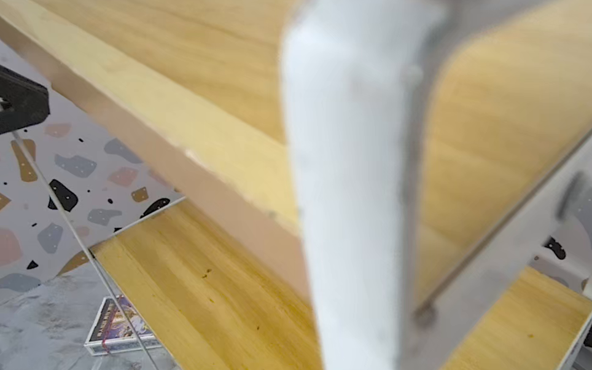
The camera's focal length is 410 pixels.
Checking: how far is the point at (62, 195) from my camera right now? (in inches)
~23.7 inches

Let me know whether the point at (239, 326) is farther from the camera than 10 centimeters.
yes

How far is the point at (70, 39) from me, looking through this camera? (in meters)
~0.133 meters

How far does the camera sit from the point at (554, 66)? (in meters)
~0.093 meters

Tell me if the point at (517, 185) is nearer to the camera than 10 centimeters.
yes

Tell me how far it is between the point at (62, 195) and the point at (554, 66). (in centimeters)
~62.3 centimeters

